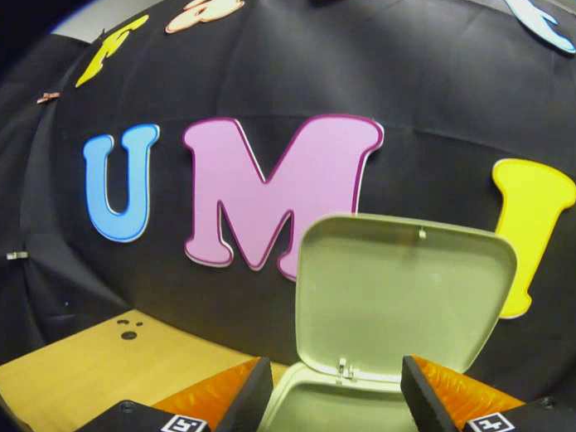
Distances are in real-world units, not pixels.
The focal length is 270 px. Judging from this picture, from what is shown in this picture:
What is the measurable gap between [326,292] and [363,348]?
77 mm

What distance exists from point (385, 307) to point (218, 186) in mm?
363

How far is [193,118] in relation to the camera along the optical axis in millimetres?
457

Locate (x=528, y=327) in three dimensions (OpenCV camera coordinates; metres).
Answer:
(0.432, 0.221, 0.294)

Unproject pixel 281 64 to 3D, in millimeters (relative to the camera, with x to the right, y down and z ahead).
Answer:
(-25, -290, 381)

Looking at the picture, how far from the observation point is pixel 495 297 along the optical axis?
163 mm

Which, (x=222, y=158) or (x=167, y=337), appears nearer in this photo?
(x=222, y=158)

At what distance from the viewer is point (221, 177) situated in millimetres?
454

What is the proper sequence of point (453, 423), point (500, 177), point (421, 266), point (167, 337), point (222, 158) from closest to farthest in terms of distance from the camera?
1. point (453, 423)
2. point (421, 266)
3. point (500, 177)
4. point (222, 158)
5. point (167, 337)

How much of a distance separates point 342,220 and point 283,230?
0.802 feet

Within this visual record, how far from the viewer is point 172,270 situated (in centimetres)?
58.1

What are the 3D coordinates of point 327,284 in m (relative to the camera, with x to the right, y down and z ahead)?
(0.032, 0.065, 0.213)

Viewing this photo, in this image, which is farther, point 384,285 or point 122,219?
point 122,219

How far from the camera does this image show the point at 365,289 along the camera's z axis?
0.665 feet

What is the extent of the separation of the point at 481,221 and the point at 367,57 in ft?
1.08

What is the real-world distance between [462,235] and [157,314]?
857mm

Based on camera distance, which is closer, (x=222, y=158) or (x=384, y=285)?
(x=384, y=285)

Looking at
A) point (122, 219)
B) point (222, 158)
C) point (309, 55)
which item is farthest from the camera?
point (122, 219)

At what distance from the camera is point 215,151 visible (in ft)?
1.47

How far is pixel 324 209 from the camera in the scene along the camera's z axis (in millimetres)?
401

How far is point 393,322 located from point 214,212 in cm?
37.5

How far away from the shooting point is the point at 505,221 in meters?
0.29

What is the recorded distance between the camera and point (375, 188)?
0.36 m
